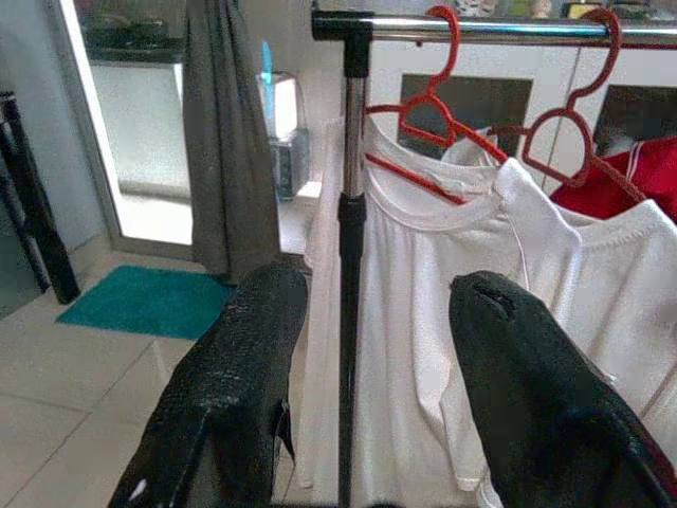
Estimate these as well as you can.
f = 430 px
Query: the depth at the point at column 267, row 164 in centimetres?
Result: 124.0 centimeters
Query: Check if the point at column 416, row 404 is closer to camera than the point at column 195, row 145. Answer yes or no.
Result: Yes
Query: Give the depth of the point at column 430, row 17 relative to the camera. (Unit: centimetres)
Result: 36.0 centimeters
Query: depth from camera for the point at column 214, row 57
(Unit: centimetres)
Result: 111.2 centimeters
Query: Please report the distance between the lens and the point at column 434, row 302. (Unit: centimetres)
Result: 43.9 centimeters
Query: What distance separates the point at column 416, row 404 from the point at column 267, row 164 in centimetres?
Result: 91.6 centimeters
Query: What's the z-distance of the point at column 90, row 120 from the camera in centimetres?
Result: 144.6 centimeters
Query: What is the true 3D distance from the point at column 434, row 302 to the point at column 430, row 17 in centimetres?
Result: 26.1 centimeters
